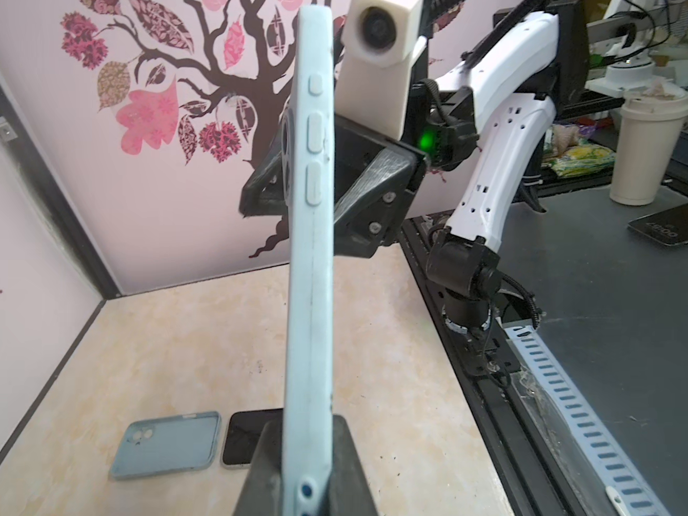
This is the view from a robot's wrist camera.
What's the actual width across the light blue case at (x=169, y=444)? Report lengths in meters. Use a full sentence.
The estimated width of the light blue case at (x=169, y=444) is 0.08 m.

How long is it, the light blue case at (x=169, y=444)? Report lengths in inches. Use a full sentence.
At full length, the light blue case at (x=169, y=444) measures close to 6 in.

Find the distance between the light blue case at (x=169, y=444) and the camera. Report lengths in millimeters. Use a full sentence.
The light blue case at (x=169, y=444) lies at roughly 510 mm from the camera.

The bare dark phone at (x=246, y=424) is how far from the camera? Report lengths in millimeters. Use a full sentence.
The distance between the lens and the bare dark phone at (x=246, y=424) is 502 mm.

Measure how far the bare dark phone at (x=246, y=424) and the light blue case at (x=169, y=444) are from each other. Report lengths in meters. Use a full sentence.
Taking depth into account, the bare dark phone at (x=246, y=424) and the light blue case at (x=169, y=444) are 0.12 m apart.

